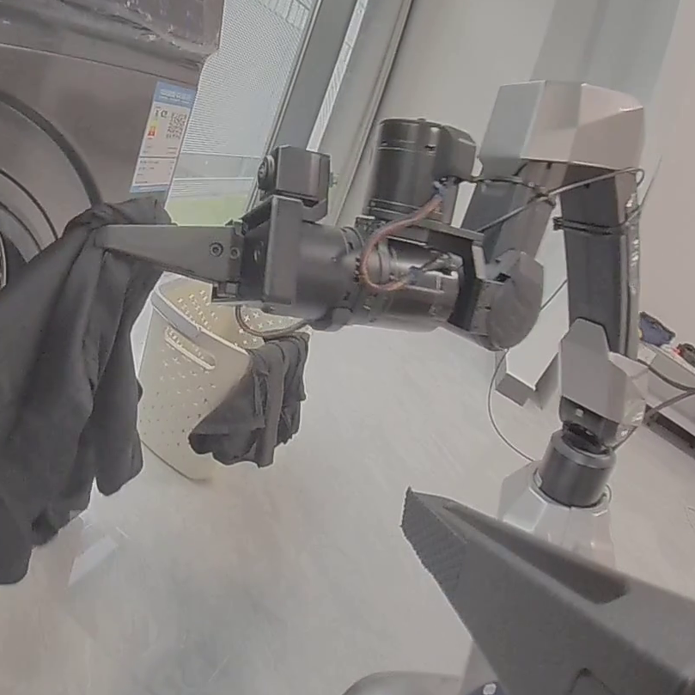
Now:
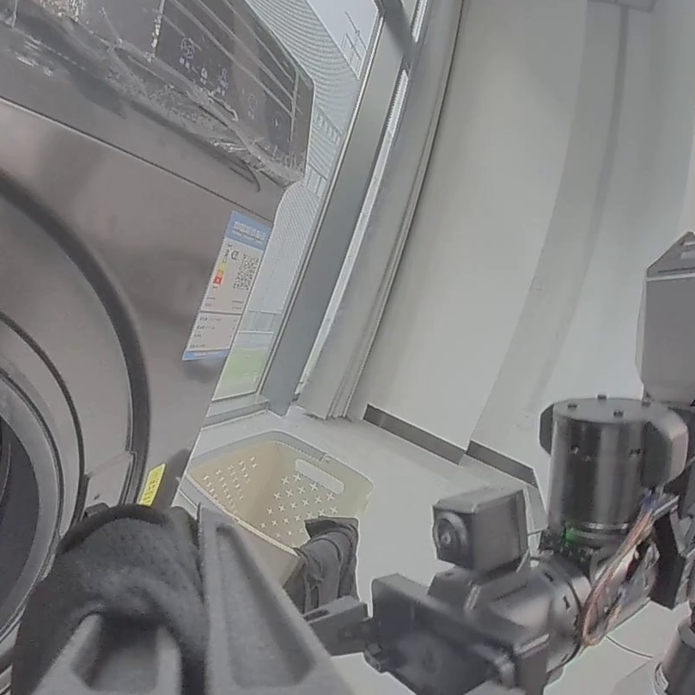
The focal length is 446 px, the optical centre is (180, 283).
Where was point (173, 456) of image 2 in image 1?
hidden
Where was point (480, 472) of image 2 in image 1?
hidden
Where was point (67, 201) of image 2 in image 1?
[32, 94]
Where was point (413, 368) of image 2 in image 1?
hidden
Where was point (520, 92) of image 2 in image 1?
out of view
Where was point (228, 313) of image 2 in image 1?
[164, 157]
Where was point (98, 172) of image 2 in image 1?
[50, 72]
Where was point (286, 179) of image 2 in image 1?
[200, 53]
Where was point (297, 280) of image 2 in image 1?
[276, 125]
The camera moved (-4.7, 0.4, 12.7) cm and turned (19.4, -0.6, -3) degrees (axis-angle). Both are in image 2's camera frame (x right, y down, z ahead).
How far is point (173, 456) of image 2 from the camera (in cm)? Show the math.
Same point in image 1: hidden, so can't triangulate
Depth: about 35.8 cm
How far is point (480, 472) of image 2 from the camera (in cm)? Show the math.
Same point in image 1: hidden, so can't triangulate
Depth: about 199.3 cm
